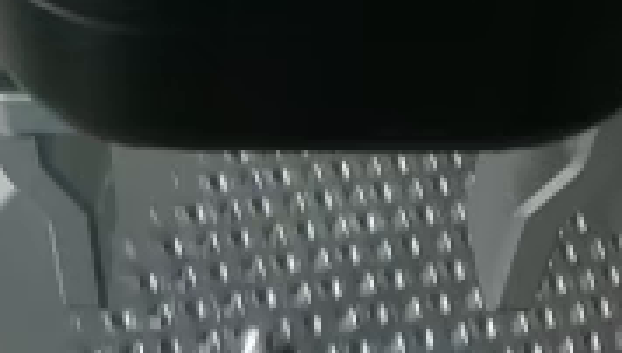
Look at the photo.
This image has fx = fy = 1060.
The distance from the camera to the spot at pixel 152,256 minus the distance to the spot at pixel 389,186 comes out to -6.3cm.
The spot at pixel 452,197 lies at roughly 45.9cm from the camera.
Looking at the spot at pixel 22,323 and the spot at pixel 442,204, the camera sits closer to the spot at pixel 22,323.
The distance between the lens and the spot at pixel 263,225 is 41.6cm.
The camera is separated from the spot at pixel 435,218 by 44.9cm.
